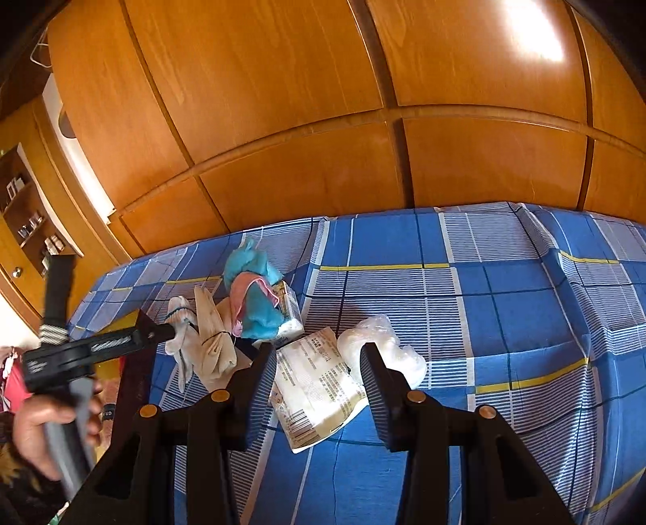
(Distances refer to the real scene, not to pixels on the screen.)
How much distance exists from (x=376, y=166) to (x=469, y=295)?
9.46 inches

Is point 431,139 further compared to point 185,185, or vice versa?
point 185,185

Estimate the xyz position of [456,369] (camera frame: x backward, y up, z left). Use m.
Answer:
(-0.184, -0.076, -0.121)

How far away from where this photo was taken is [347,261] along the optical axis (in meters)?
0.32

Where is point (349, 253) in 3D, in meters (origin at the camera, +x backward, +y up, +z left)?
(-0.327, 0.039, -0.042)

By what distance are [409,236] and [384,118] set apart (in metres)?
0.18

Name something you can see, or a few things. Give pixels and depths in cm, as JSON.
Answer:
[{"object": "printed packet", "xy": [319, 388], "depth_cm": 17.3}, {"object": "small carton", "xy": [291, 311], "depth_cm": 24.6}]

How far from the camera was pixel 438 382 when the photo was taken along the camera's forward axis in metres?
0.18

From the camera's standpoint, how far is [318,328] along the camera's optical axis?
0.26 meters

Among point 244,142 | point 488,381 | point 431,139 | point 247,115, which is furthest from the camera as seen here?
point 244,142

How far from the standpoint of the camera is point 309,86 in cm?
27.3

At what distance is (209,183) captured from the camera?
0.43 m

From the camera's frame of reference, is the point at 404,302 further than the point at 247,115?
No

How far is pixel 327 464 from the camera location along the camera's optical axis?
0.16 metres

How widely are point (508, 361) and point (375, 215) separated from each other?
269 mm

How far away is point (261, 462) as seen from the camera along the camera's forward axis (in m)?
0.17

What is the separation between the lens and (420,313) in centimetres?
23.6

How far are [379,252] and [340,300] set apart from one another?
0.286ft
